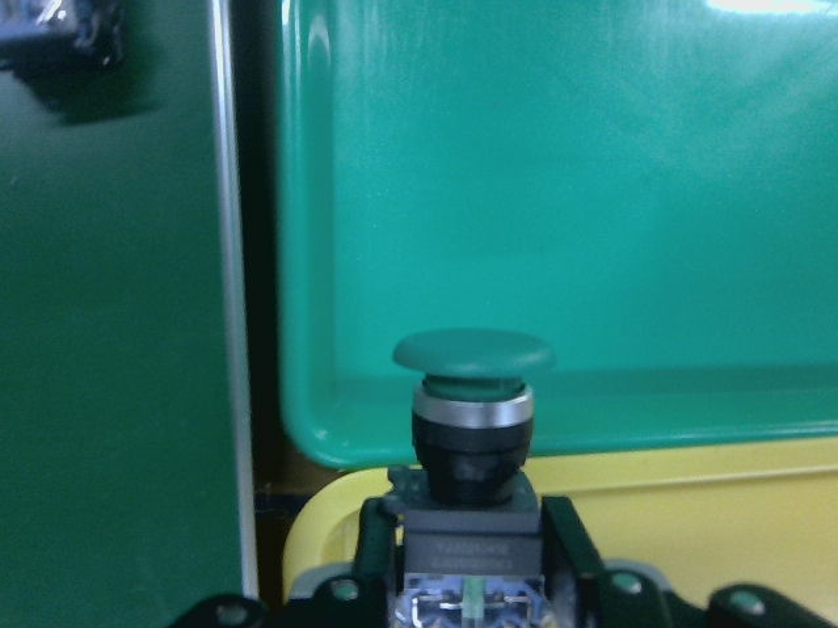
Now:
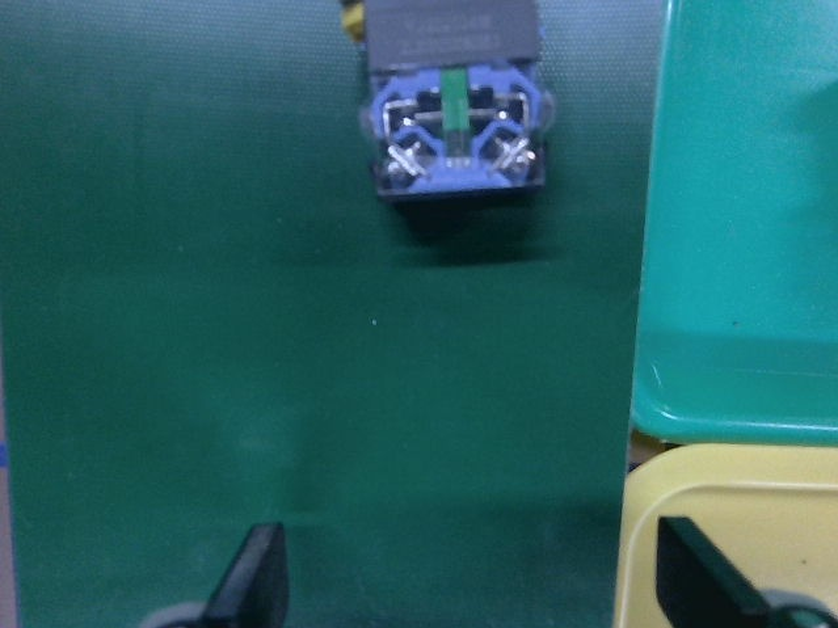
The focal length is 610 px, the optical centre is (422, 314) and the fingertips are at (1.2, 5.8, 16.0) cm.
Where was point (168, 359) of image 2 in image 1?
out of view
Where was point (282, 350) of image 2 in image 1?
out of view
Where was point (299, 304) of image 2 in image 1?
out of view
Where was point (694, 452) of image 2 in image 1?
[360, 477]
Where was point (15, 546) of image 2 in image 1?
out of view
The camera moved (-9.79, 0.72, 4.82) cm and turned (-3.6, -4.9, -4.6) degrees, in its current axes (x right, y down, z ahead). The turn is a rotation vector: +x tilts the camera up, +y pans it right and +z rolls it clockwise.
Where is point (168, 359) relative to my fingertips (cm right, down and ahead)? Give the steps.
Match in image 1: out of view, so can't triangulate
Depth ≈ 14.1 cm
Right of the camera = (x - centre x) × depth / focal length = (168 - 422) × 14.1 / 610 = -5.9 cm
Down from the camera = (y - centre y) × depth / focal length = (359 - 314) × 14.1 / 610 = 1.0 cm
Offset = (right, down, depth) - fingertips = (-5.9, 1.0, 14.1) - (1.2, 5.8, 16.0) = (-7.1, -4.8, -1.9) cm
Would the fingertips close on that exact spot? no
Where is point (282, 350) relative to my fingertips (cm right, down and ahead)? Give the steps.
Match in image 1: out of view, so can't triangulate
Depth ≈ 14.2 cm
Right of the camera = (x - centre x) × depth / focal length = (282 - 422) × 14.2 / 610 = -3.3 cm
Down from the camera = (y - centre y) × depth / focal length = (350 - 314) × 14.2 / 610 = 0.8 cm
Offset = (right, down, depth) - fingertips = (-3.3, 0.8, 14.2) - (1.2, 5.8, 16.0) = (-4.5, -5.0, -1.8) cm
Would the fingertips close on that exact spot? no
